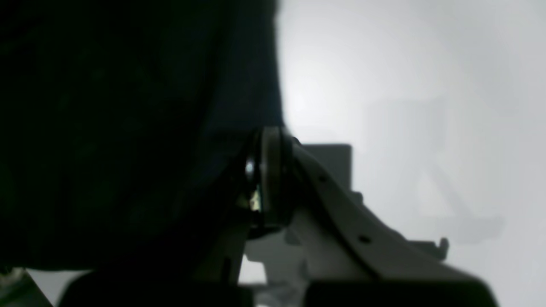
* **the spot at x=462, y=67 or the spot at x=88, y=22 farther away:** The spot at x=88, y=22
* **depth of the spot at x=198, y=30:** 15.1 centimetres
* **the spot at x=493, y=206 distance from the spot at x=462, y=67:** 8.7 centimetres
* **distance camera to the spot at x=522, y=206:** 13.9 centimetres
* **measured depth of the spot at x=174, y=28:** 15.3 centimetres
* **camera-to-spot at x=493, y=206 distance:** 14.2 centimetres
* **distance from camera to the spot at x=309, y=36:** 14.9 centimetres
